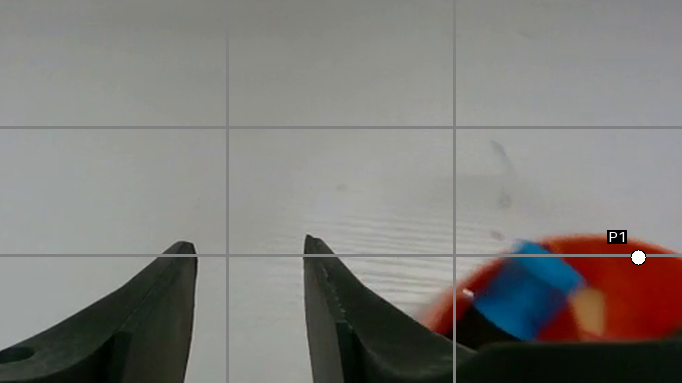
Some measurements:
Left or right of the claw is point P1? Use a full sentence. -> Compared with the jaws, point P1 is off to the right.
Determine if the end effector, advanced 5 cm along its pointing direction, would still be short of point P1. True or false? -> False
